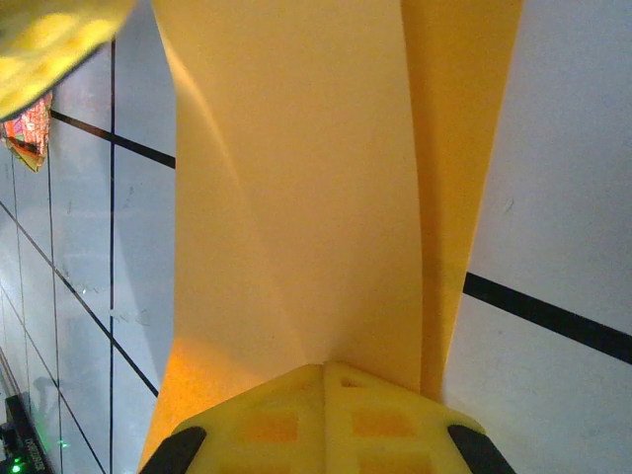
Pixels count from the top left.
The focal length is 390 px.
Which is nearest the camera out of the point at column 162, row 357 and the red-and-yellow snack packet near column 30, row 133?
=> the point at column 162, row 357
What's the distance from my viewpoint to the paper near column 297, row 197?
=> about 0.089 m
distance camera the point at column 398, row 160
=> about 0.070 m
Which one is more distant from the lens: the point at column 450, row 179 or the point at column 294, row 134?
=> the point at column 294, row 134
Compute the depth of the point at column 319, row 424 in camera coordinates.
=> about 0.064 m
